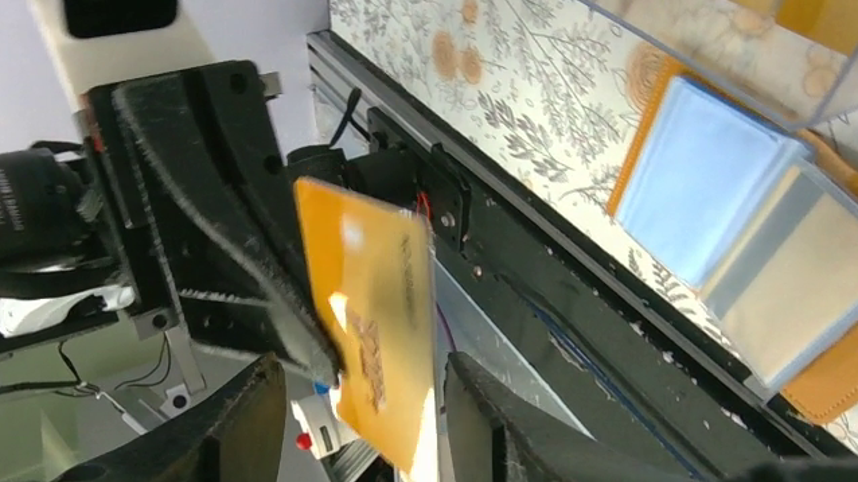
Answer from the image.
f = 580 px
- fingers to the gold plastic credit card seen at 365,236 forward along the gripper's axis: 0.019 metres
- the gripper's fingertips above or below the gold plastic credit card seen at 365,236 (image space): below
